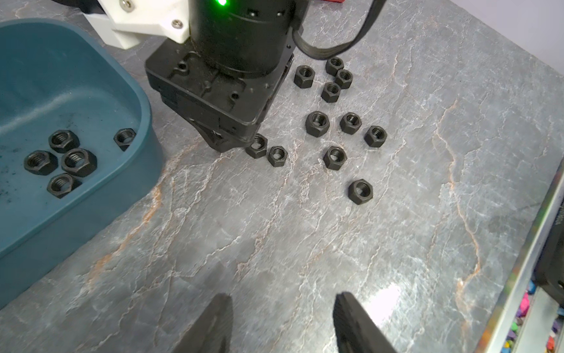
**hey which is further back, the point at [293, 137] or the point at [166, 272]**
the point at [293, 137]

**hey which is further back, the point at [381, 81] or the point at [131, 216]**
the point at [381, 81]

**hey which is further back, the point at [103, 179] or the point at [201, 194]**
the point at [201, 194]

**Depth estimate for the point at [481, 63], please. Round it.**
14 inches

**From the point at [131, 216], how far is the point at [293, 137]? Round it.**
7 inches

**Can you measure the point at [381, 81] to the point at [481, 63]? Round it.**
8 inches

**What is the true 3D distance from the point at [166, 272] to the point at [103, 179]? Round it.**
3 inches

